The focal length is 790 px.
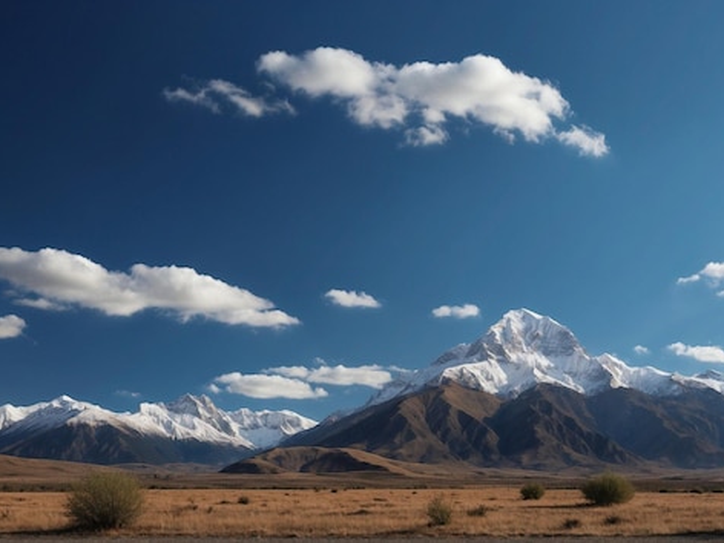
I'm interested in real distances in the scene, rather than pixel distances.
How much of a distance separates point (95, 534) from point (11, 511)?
866 inches

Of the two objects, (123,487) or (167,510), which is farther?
(167,510)

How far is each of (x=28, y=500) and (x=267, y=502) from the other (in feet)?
84.1

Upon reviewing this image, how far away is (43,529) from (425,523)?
2069 centimetres

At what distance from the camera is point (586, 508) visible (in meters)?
61.5

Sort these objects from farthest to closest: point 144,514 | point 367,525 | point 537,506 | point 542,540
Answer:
1. point 537,506
2. point 144,514
3. point 367,525
4. point 542,540

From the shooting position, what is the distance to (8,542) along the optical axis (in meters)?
36.5

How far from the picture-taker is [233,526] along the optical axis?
4267 centimetres

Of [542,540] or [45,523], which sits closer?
[542,540]

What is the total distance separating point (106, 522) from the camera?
143ft

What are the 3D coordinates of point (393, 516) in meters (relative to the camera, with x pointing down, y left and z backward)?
(16.18, -2.10, -52.12)

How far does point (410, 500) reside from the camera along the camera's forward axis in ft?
255

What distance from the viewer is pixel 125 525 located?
144 ft

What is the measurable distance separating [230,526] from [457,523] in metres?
12.8

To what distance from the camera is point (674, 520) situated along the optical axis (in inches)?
1803

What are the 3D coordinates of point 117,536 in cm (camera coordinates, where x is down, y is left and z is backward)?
(1293, 1193, -3925)

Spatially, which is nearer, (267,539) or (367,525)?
(267,539)

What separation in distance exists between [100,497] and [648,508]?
39421 mm

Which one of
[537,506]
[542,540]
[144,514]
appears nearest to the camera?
[542,540]

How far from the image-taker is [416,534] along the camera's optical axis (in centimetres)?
3901

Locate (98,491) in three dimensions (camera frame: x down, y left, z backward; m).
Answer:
(12.15, 14.49, -44.39)

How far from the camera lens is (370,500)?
260 ft

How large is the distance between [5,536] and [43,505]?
31396 mm
